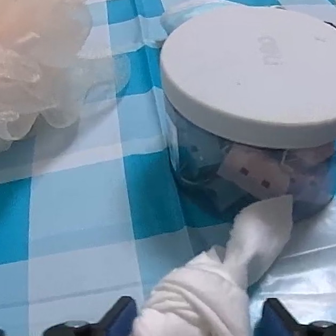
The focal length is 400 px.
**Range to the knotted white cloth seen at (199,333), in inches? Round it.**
5 inches

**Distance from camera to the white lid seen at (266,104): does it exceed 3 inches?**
yes

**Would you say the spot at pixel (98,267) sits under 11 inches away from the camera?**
yes

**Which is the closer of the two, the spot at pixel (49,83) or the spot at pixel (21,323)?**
the spot at pixel (21,323)

